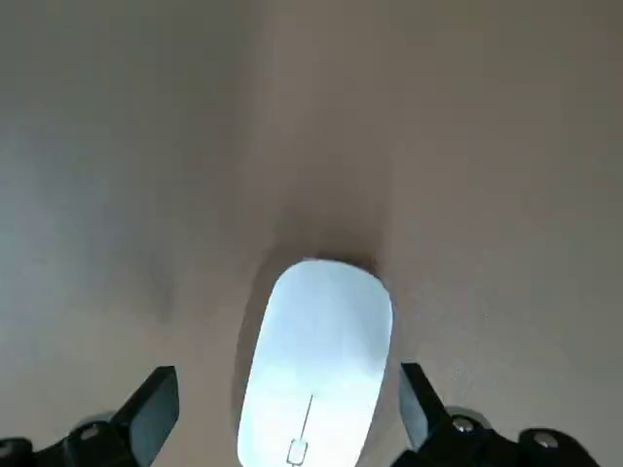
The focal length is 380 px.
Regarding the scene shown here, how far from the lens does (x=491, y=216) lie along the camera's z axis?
173 mm

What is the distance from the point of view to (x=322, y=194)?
0.571 ft

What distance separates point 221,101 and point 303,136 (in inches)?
1.60

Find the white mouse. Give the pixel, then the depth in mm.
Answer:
(314,359), 161 mm

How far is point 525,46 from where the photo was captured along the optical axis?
16.8 cm

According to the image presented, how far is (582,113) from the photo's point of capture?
0.169 metres

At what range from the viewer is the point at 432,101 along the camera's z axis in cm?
17.0

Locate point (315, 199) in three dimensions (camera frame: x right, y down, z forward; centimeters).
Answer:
(0.1, -1.6, 17.4)

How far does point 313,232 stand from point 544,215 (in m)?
0.107

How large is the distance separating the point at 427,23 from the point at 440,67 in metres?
0.020

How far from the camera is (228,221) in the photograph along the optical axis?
17.6cm

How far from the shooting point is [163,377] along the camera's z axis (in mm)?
127

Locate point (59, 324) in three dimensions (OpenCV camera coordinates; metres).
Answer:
(-0.122, 0.043, 0.181)

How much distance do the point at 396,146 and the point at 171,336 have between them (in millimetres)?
139

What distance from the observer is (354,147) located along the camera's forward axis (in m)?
0.172
